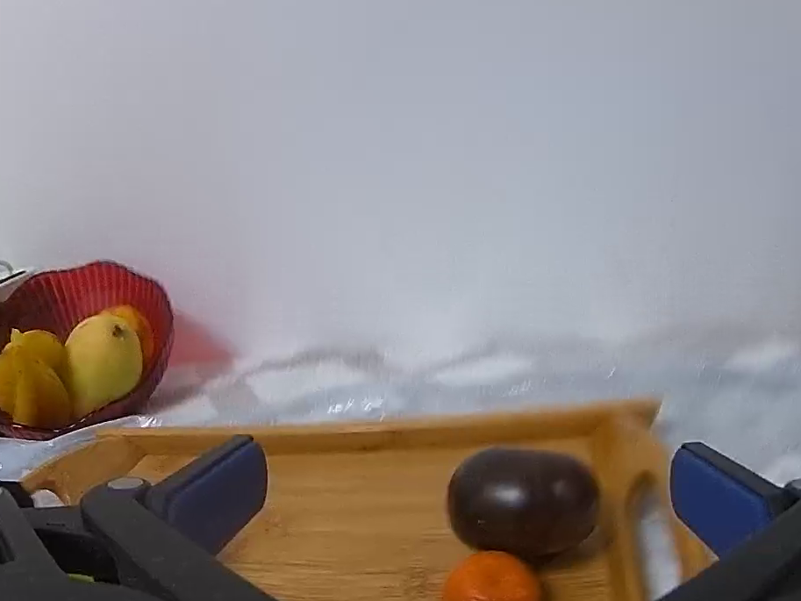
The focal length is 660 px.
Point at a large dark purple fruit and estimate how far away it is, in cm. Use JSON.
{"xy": [529, 503], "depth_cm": 24.5}
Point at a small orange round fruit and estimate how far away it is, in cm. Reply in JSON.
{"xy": [489, 583], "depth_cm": 22.6}
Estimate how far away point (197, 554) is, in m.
0.070
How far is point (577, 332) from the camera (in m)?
0.642
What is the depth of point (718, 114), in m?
0.573
